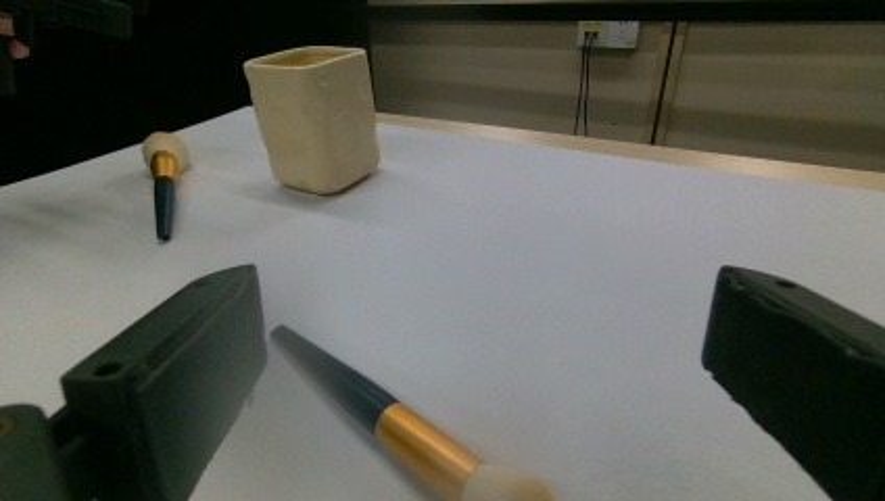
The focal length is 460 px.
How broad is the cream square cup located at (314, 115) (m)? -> 0.098 m
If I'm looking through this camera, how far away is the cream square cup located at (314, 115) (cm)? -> 35.1 cm
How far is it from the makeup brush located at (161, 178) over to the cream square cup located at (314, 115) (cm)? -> 16.7 cm
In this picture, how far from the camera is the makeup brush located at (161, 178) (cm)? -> 40.5 cm
